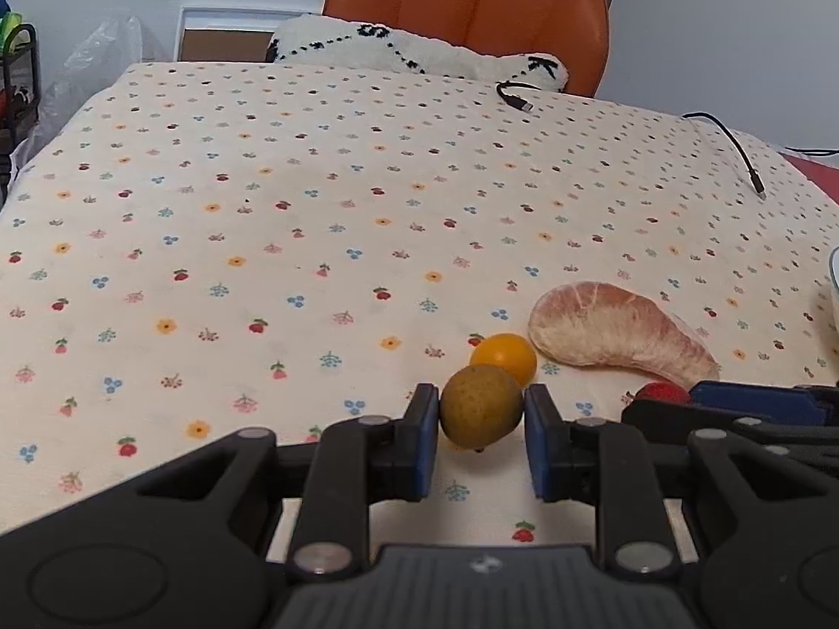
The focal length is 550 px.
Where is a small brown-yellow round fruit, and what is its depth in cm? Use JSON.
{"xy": [480, 398], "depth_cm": 14.3}
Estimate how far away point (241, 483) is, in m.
0.07
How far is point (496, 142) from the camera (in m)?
0.39
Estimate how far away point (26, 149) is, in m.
1.11
